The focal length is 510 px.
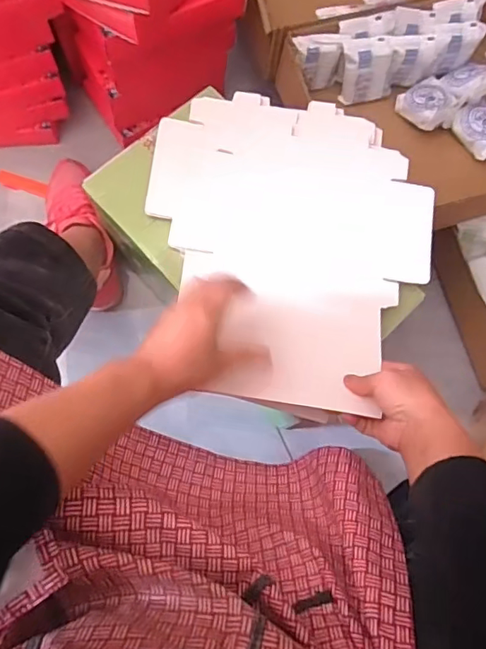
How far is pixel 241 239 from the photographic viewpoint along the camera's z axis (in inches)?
23.96

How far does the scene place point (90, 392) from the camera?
0.346m

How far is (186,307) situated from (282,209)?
254 mm

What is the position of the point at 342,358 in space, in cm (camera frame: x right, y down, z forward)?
(10.4, 3.5, 53.3)

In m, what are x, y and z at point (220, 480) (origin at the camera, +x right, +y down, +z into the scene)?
(-0.024, 0.160, 0.528)

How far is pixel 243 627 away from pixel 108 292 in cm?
53.8

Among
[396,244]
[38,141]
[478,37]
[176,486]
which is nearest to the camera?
[176,486]

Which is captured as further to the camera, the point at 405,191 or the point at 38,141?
the point at 38,141

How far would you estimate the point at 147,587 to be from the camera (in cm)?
34.8

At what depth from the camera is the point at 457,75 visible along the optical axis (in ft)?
2.514

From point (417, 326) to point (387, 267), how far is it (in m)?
0.295

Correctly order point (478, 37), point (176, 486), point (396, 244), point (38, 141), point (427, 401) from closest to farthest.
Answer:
point (427, 401)
point (176, 486)
point (396, 244)
point (478, 37)
point (38, 141)

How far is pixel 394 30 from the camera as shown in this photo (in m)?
0.732

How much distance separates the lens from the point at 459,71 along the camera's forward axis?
2.534 ft

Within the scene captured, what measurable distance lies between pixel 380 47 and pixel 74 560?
2.398 ft

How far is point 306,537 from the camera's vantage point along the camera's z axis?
44.7cm

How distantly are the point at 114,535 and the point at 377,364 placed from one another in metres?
0.301

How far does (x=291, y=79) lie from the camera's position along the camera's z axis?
0.748m

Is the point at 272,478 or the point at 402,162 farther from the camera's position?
the point at 402,162

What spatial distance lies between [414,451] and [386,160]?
377 mm

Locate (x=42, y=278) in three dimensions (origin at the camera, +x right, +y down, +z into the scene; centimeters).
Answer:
(-21.0, -4.8, 53.6)

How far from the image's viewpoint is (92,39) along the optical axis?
2.446ft

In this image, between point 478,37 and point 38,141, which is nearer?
point 478,37
